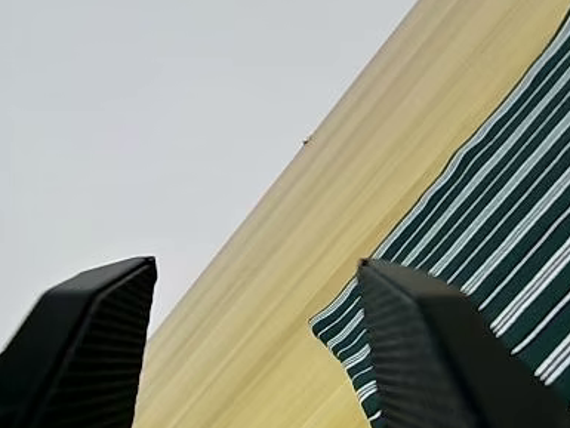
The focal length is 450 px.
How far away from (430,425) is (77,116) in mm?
831

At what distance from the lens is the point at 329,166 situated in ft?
1.870

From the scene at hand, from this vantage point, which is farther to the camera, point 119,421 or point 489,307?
point 489,307

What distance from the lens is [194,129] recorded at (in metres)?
0.791

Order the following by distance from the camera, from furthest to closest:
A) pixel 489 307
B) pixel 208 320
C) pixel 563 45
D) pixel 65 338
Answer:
pixel 208 320, pixel 563 45, pixel 489 307, pixel 65 338

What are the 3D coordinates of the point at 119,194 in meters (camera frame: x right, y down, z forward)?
(-0.313, -0.036, 0.819)

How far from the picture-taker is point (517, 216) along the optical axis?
10.52 inches

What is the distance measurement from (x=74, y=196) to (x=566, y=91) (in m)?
0.767

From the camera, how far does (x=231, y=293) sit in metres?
0.560

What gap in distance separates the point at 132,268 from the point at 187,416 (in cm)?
41.0

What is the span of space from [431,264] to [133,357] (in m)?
0.248

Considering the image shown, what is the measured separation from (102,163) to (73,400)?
2.653 ft

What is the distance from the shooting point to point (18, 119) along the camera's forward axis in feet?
2.513

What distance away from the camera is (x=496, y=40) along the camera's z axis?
1.445ft

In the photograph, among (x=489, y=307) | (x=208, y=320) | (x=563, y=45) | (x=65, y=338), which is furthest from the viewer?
(x=208, y=320)

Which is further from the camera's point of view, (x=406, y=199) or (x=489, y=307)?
(x=406, y=199)

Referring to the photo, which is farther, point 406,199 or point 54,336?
point 406,199

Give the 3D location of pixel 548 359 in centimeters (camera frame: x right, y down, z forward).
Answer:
(10.9, 6.1, 19.7)

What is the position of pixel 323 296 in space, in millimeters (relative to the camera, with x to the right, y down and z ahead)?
(32, 71, 384)

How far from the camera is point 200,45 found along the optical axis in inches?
29.39

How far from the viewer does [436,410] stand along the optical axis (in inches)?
2.58

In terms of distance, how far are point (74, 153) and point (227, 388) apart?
0.572m

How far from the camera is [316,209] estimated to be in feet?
1.712
